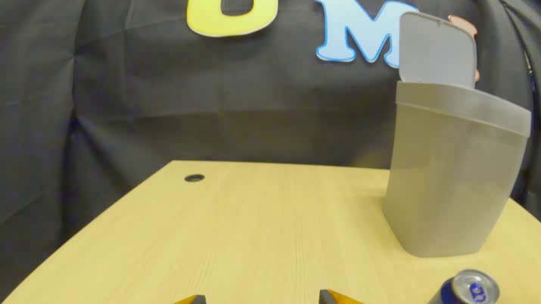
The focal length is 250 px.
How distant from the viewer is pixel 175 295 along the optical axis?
24.7 cm

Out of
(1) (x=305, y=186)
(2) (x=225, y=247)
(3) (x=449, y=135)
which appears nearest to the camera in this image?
(3) (x=449, y=135)

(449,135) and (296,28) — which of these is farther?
(296,28)

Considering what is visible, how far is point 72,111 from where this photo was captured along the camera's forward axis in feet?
2.53

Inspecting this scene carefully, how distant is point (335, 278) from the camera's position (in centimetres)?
29.1

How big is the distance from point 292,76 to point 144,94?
1.702 feet

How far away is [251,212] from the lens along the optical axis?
48.1 centimetres

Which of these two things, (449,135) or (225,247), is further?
(225,247)

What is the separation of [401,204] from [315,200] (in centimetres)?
20.6

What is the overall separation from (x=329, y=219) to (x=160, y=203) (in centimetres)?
37.7

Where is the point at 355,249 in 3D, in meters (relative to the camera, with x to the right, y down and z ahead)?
(0.147, 0.181, 0.361)

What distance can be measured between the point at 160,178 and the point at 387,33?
89.6 centimetres

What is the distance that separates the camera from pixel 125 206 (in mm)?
485

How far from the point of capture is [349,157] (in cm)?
80.3

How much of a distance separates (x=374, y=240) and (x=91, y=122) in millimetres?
1056

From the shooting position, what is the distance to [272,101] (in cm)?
77.6

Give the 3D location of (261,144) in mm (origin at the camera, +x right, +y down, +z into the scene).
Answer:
(-30, -32, 821)

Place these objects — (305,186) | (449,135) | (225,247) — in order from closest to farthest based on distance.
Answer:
(449,135) → (225,247) → (305,186)

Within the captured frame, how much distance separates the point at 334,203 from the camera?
529 mm

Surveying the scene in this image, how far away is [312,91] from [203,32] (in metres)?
0.43

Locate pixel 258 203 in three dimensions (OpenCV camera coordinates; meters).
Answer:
(-0.027, 0.128, 0.525)

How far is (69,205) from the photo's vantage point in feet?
2.57
